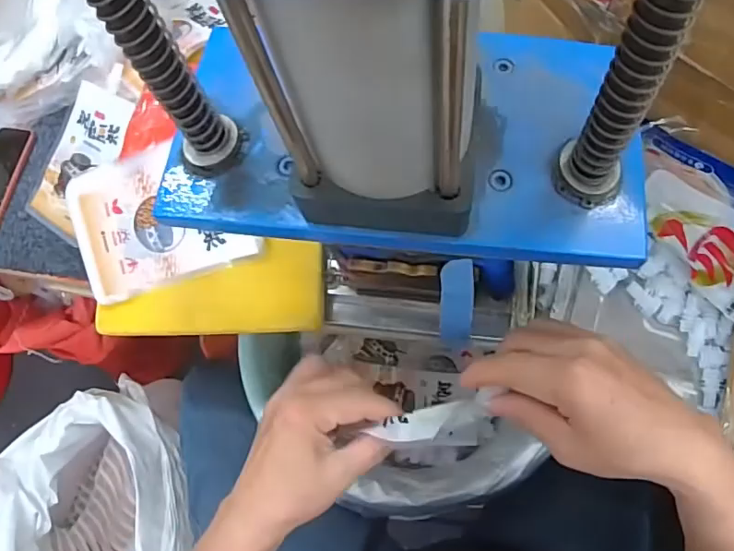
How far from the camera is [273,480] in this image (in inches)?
12.17

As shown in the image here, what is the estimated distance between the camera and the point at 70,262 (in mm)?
529

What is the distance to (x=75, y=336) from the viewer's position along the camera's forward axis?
0.775 m

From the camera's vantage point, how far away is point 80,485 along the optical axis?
100.2 centimetres

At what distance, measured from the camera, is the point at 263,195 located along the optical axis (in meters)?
0.256

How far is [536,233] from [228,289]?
11.77 inches

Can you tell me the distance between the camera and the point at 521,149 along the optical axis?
9.85 inches

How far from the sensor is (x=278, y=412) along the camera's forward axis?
320 mm

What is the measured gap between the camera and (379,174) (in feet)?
0.691

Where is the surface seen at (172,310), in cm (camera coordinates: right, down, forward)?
(-16.7, 3.1, 46.7)

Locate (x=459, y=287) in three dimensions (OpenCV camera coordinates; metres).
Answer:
(0.067, 0.009, 0.410)

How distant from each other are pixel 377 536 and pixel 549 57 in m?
0.485

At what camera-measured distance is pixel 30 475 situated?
2.366ft

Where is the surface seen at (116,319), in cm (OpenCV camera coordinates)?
(-22.5, 4.2, 47.5)
